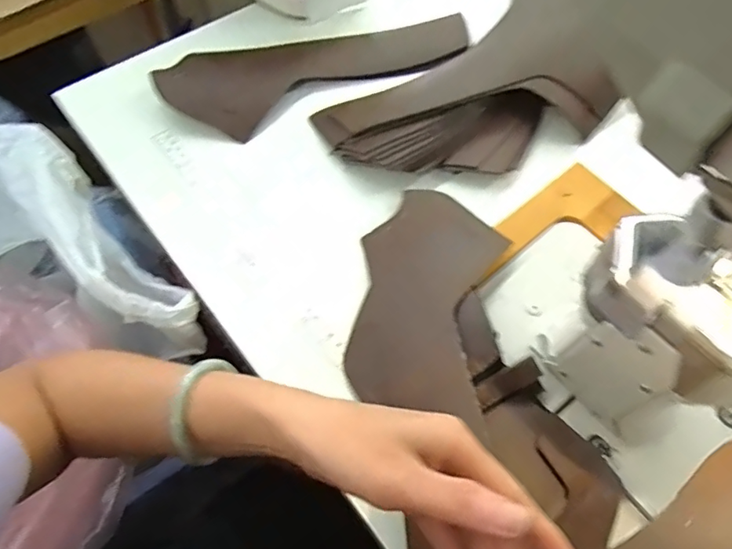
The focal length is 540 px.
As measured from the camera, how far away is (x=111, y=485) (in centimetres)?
47.1

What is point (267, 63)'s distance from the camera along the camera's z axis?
563mm

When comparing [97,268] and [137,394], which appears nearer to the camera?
[137,394]

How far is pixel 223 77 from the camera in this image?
55.3 centimetres

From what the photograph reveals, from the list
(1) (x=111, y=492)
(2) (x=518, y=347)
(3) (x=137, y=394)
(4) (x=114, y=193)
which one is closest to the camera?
(3) (x=137, y=394)

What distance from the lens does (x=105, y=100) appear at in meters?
0.562

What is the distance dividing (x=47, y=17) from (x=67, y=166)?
0.797 ft

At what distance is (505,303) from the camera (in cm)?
43.0

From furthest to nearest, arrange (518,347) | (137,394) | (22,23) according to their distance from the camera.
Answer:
(22,23) → (518,347) → (137,394)

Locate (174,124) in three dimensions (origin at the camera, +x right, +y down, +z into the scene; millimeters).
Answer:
(-183, -144, 515)

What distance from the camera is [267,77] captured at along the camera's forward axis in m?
0.552

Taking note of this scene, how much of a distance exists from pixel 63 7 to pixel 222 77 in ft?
0.729

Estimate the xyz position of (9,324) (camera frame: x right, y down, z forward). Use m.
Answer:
(-0.293, 0.041, 0.443)

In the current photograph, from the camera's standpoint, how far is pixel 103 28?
689 millimetres

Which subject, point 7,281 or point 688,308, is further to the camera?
point 7,281

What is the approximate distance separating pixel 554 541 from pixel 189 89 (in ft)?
1.665

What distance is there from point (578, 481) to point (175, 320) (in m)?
0.325

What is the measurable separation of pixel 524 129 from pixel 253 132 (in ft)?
0.885

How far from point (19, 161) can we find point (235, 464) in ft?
1.287

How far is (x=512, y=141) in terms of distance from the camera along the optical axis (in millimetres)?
507

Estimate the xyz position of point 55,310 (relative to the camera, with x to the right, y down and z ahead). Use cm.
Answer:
(-27.4, 3.2, 47.6)

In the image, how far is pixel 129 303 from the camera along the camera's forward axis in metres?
0.427
